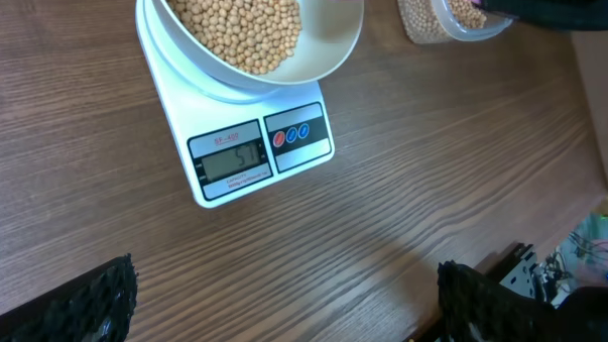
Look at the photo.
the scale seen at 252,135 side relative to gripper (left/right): Left
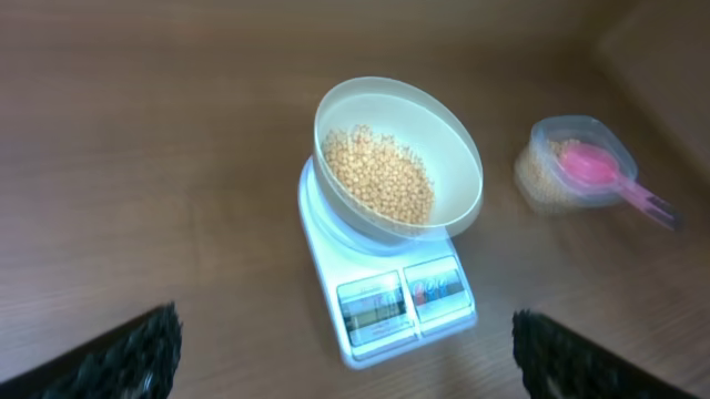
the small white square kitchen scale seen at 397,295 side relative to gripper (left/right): Right
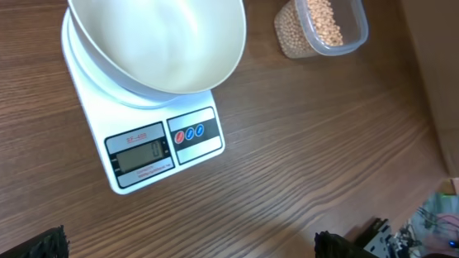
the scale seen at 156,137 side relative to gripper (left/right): Left
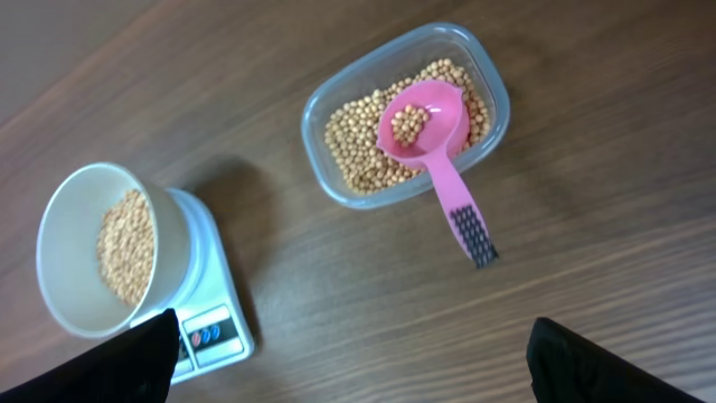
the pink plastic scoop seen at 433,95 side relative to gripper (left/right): Right
